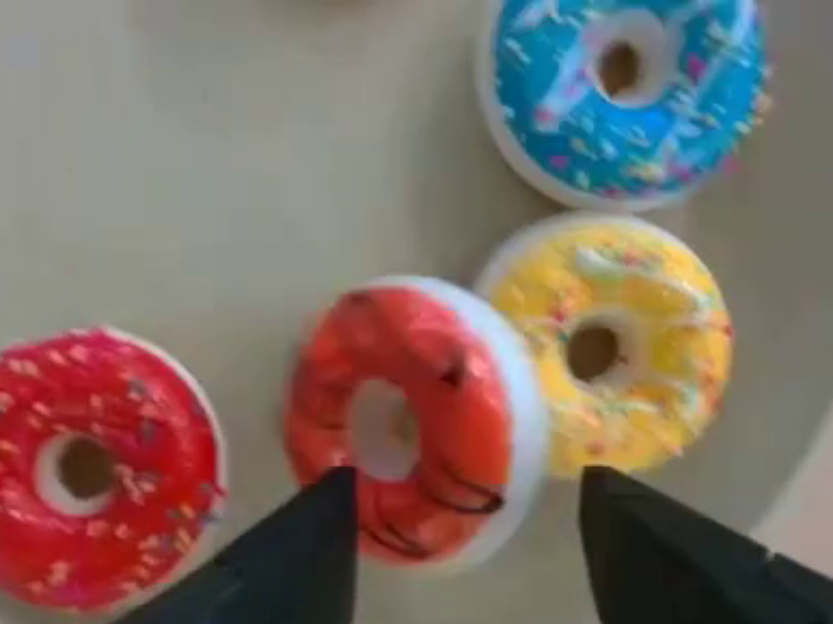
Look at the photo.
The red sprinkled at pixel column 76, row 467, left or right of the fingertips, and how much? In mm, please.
71 left

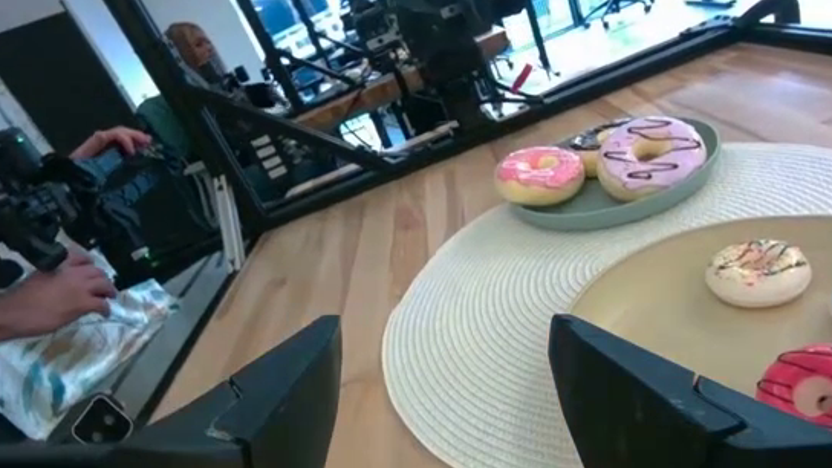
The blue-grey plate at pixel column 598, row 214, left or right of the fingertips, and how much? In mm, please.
141 right

